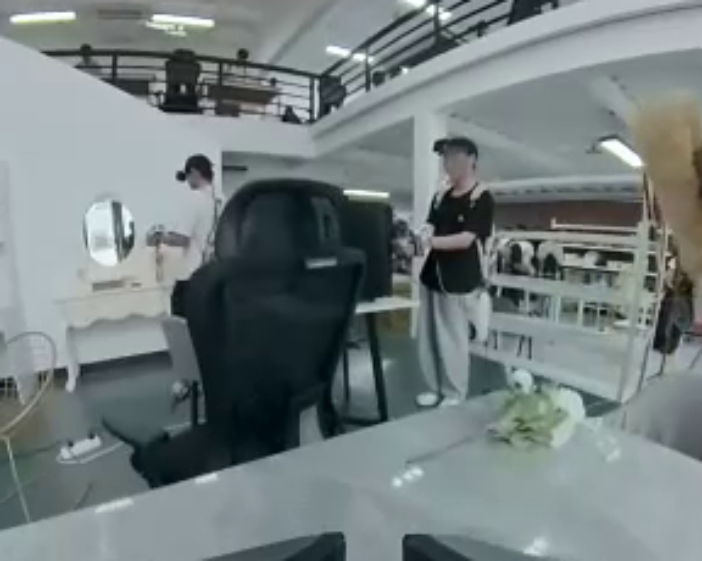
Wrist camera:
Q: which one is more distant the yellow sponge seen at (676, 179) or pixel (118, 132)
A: Pixel (118, 132) sits farther back.
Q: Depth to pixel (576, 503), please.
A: Pixel (576, 503) sits about 0.35 m away.
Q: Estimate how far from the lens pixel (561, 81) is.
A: About 2.52 m.
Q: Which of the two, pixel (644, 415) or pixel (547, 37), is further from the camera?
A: Probably pixel (547, 37).
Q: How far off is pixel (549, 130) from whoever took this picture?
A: It's roughly 3.82 m from the lens.
